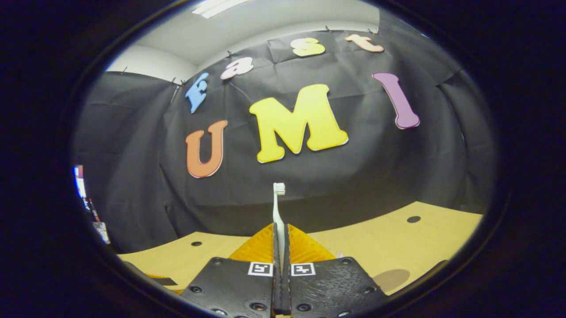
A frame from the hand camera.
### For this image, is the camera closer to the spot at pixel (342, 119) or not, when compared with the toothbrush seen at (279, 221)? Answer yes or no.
no

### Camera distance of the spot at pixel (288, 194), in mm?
about 500 mm

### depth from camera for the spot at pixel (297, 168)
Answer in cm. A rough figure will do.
about 51 cm

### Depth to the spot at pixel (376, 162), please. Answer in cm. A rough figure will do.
about 44 cm

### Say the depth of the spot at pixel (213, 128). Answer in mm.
about 650 mm

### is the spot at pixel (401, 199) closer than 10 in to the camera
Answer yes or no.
no

